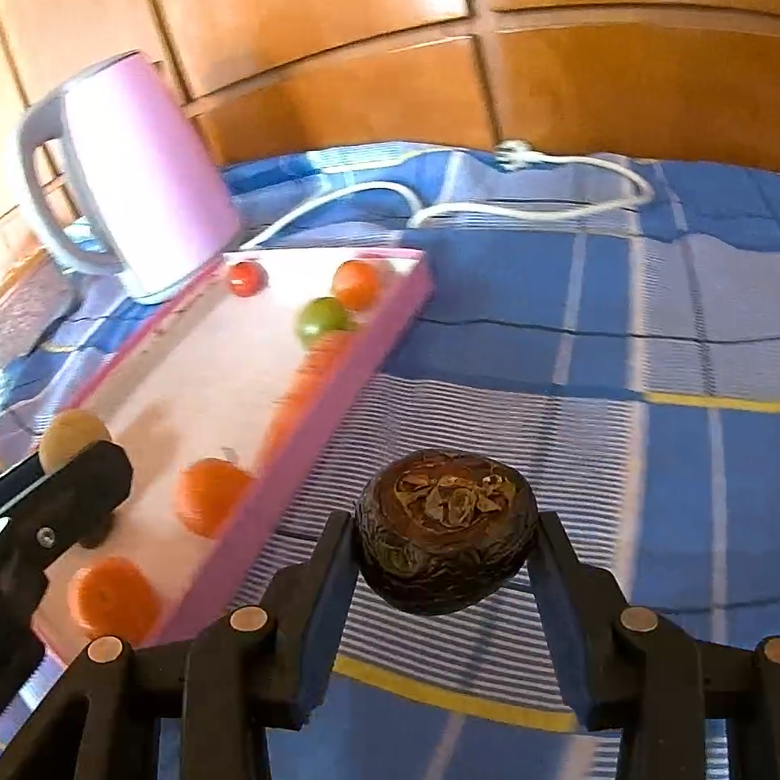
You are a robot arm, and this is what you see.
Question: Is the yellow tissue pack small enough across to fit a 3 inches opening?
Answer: This photo doesn't show any yellow tissue pack.

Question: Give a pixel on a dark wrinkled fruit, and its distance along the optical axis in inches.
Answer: 447,539, 4 inches

